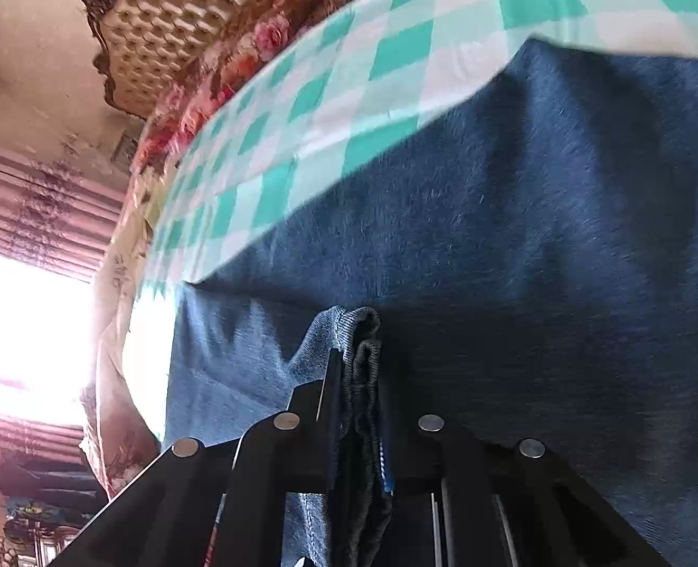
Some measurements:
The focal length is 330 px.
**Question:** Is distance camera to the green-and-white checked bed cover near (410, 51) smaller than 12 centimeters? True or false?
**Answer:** False.

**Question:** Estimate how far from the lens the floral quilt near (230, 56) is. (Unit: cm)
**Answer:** Estimated at 79.6 centimeters.

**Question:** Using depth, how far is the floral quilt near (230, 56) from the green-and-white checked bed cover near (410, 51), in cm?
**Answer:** My estimate is 90.7 centimeters.

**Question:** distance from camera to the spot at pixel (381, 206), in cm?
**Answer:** Approximately 15.4 centimeters.

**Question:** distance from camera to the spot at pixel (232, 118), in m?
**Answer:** About 0.489 meters from the camera.

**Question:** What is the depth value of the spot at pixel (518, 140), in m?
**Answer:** Roughly 0.108 meters.

